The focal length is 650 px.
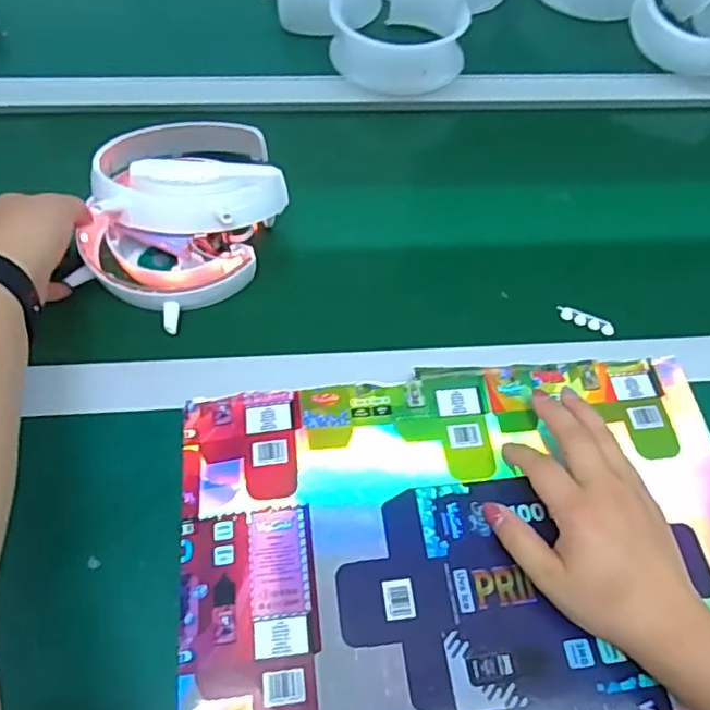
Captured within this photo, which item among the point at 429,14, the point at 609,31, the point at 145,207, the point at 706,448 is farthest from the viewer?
the point at 609,31

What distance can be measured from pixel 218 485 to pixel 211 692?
0.122m

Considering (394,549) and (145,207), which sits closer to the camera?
(394,549)

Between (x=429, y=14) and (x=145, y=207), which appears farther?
(x=429, y=14)

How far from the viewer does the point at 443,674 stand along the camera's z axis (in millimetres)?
365

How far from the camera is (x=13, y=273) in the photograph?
1.294 ft

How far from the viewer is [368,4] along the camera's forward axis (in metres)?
0.727

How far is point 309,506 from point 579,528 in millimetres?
165

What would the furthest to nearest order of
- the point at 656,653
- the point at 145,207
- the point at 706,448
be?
the point at 145,207, the point at 706,448, the point at 656,653

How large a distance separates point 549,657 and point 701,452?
0.599 feet

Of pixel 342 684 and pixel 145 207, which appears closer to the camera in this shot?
pixel 342 684

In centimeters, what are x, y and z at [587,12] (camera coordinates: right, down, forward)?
(28.1, -41.3, 77.6)

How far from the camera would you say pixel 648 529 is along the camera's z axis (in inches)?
14.31

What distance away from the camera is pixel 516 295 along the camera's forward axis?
0.536 m

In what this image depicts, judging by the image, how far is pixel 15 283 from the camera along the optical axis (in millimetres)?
394

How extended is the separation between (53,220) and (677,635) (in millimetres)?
459

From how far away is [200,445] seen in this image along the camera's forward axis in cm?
43.9

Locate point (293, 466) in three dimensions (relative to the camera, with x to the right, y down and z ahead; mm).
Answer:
(-41, 74, 428)

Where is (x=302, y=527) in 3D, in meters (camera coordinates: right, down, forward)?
(-0.033, 0.109, 0.407)

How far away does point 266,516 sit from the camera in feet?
1.345

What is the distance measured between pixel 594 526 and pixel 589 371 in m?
0.155

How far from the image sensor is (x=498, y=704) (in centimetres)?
35.6

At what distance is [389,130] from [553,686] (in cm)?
62.1
